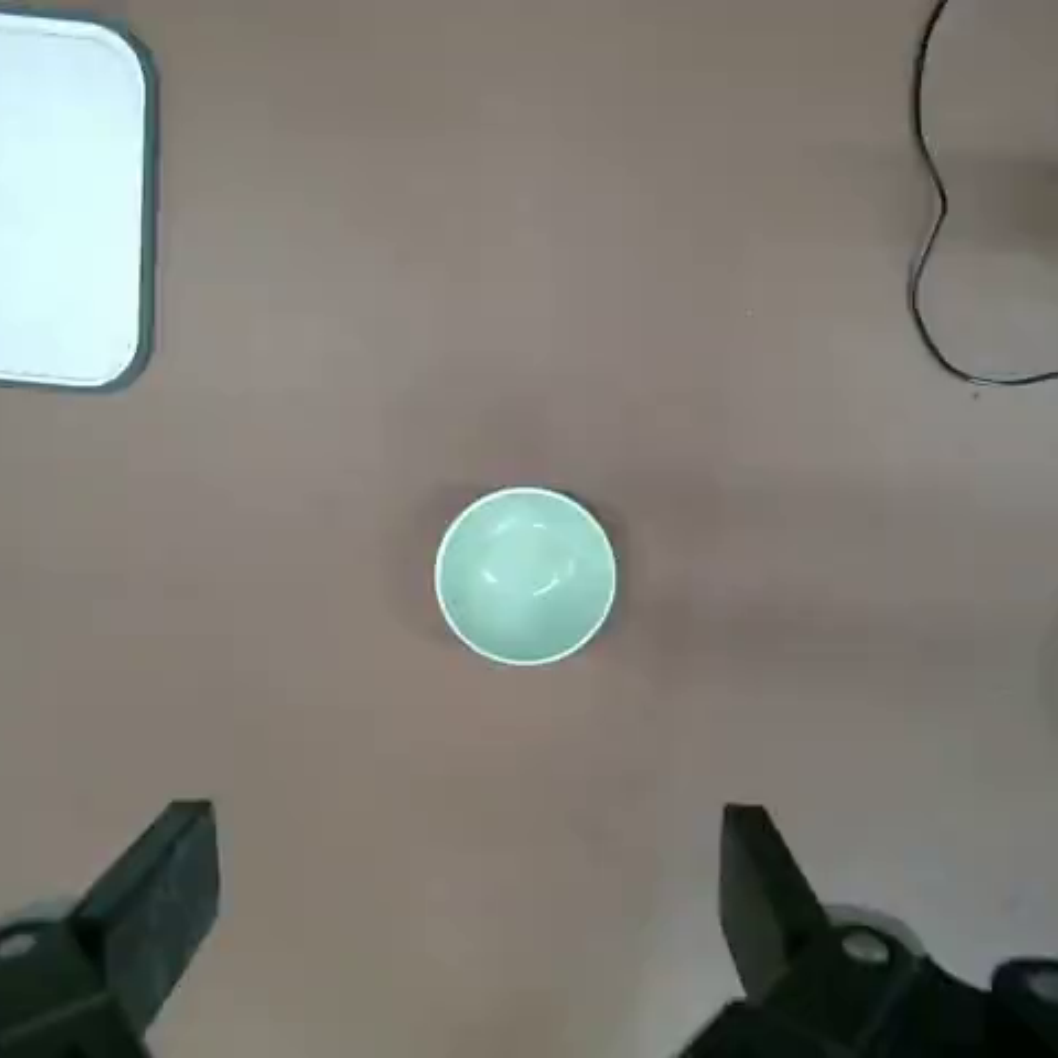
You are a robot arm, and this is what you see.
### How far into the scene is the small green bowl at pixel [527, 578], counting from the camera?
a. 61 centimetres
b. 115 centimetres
a.

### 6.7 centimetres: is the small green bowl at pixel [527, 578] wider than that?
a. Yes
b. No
a.

